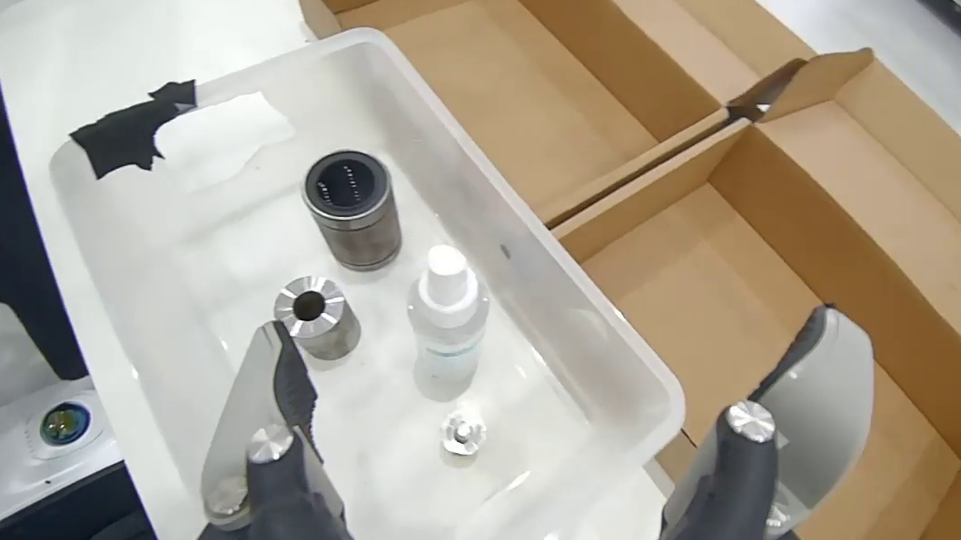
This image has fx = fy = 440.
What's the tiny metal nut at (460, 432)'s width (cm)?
2.8cm
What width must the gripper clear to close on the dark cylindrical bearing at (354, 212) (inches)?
1.8in
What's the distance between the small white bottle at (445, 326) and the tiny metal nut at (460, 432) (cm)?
10.0cm
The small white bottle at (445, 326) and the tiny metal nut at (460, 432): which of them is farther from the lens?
the tiny metal nut
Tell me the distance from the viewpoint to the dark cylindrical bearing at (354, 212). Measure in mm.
255mm
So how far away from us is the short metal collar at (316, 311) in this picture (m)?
0.257m
